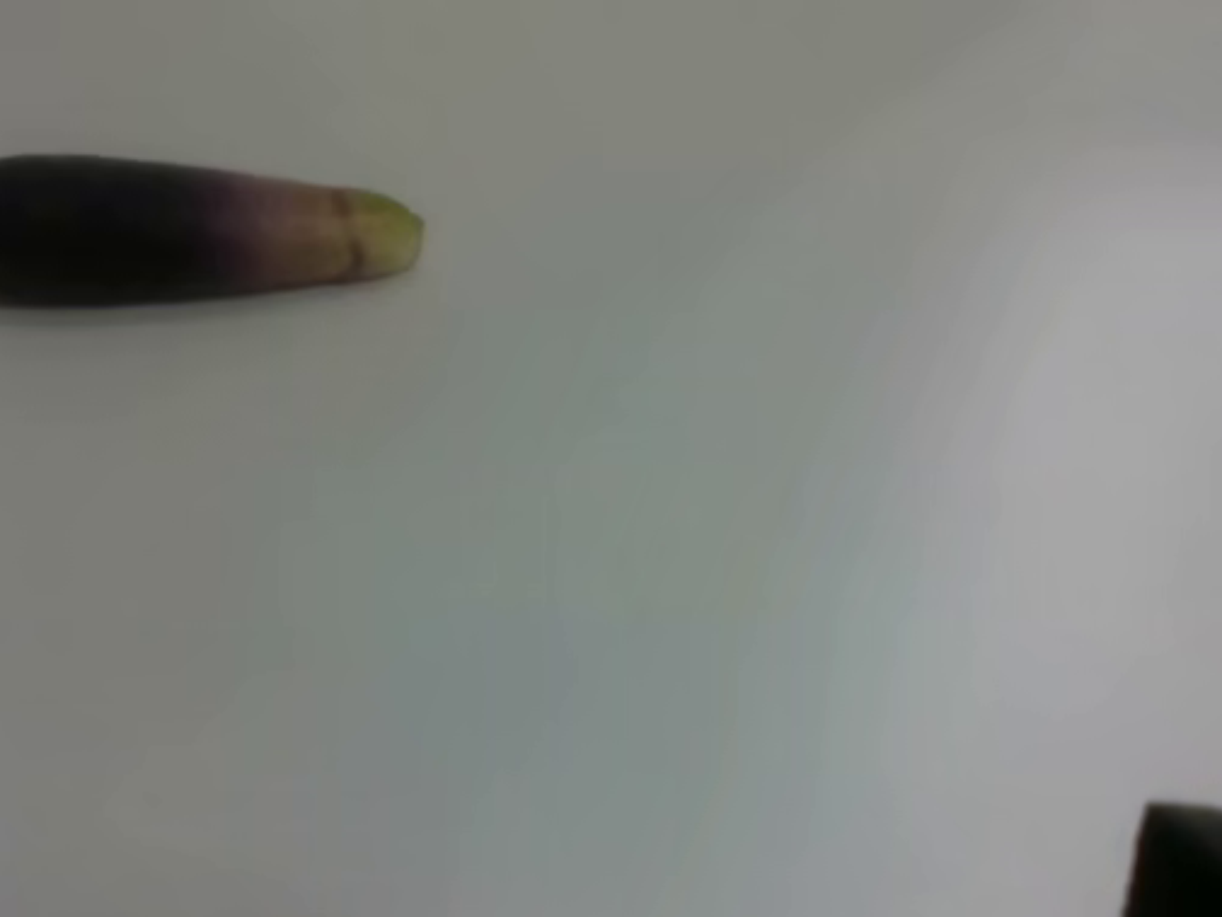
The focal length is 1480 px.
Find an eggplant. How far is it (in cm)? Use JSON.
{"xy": [39, 231], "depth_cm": 46.7}
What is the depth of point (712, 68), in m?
0.582
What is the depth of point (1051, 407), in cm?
49.2
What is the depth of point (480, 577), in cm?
44.4
